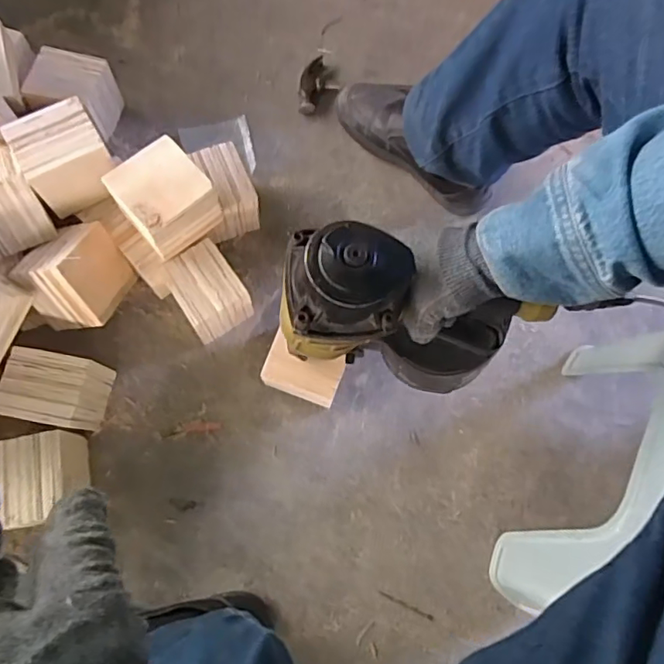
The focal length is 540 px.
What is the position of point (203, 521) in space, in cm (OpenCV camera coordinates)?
(-16.1, 23.8, 69.4)

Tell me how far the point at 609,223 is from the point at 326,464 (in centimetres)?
47.6

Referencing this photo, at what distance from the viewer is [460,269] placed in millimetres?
433

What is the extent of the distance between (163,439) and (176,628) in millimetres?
231

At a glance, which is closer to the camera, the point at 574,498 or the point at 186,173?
the point at 186,173

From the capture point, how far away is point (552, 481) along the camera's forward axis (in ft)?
2.396

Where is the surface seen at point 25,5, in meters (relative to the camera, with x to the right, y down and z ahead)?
(-0.512, -0.545, 0.891)

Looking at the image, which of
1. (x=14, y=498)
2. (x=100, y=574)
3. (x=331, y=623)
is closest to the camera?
(x=100, y=574)

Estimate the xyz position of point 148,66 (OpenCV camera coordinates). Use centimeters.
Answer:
(-29.4, -42.3, 85.6)

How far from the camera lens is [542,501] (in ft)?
2.360

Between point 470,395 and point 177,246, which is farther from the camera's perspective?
point 470,395

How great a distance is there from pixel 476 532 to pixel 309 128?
62.8 centimetres

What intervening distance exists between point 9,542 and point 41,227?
38.9cm

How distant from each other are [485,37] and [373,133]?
0.824 ft

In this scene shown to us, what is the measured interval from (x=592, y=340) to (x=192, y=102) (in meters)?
0.700

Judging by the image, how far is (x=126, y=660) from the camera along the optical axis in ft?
0.627

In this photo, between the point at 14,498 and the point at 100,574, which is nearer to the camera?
the point at 100,574

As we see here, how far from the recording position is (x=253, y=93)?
0.851 meters

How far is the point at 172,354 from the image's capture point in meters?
0.740

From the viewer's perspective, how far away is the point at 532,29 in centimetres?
49.2

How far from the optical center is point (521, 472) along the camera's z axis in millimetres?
732

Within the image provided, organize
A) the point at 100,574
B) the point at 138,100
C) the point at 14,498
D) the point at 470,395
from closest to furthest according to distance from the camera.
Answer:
1. the point at 100,574
2. the point at 14,498
3. the point at 470,395
4. the point at 138,100

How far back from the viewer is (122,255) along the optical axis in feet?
2.256
